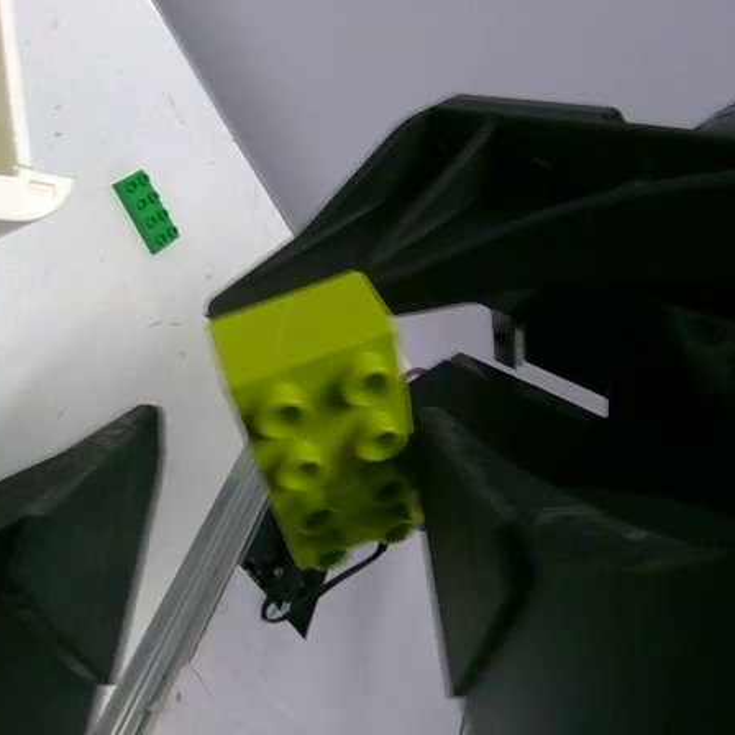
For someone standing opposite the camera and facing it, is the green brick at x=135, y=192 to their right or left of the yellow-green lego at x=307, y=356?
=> Right.
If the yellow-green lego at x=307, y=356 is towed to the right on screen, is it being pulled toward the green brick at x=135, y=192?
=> No.
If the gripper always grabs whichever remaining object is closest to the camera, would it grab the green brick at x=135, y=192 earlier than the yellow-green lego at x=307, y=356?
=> No.
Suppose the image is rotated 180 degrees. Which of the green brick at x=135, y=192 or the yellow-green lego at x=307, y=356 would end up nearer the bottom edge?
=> The green brick.
